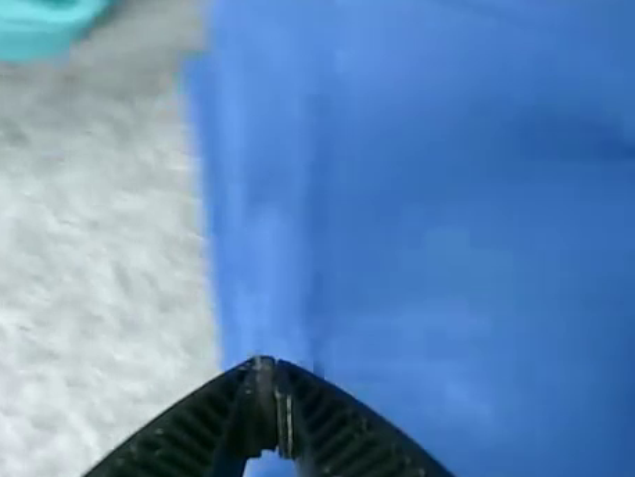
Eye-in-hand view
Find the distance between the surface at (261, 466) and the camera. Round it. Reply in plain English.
The camera sees the surface at (261, 466) at a depth of 15 cm.
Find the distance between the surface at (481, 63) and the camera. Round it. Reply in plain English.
The camera sees the surface at (481, 63) at a depth of 14 cm.
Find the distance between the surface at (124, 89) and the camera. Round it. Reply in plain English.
The camera sees the surface at (124, 89) at a depth of 14 cm.
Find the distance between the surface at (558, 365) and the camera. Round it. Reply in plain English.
The camera sees the surface at (558, 365) at a depth of 15 cm.
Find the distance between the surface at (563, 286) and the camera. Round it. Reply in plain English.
The camera sees the surface at (563, 286) at a depth of 15 cm.
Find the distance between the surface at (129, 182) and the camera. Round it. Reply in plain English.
The camera sees the surface at (129, 182) at a depth of 14 cm.
